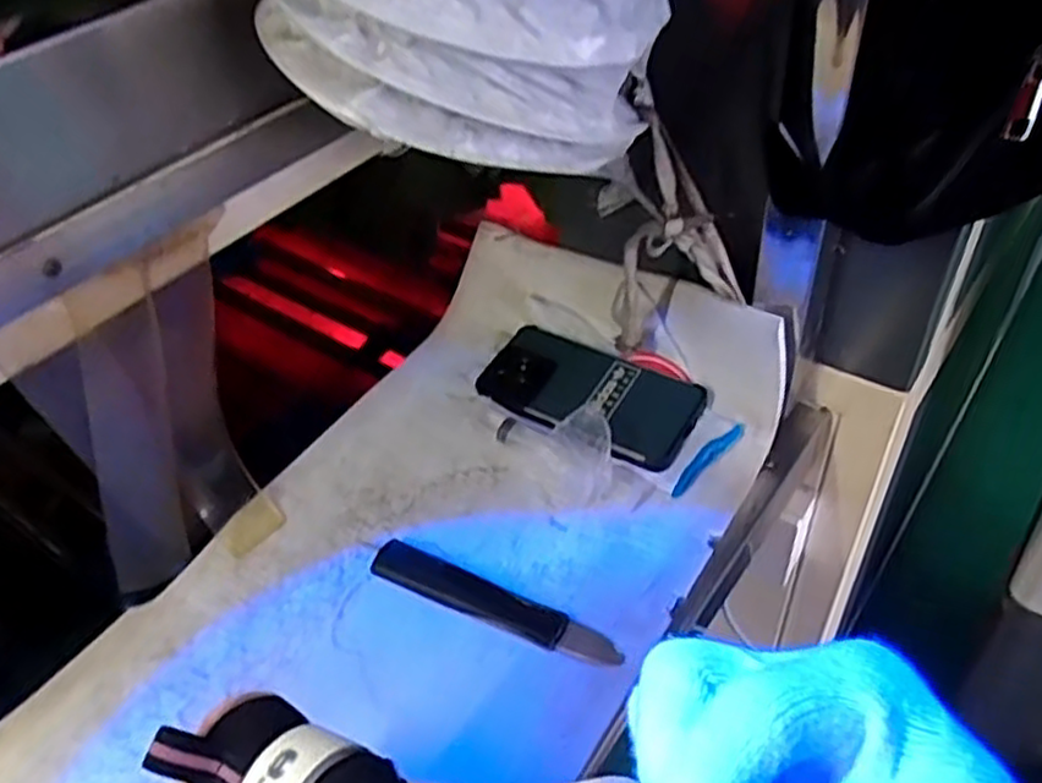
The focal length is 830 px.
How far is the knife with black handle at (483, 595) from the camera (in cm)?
51.3
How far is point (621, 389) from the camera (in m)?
0.613
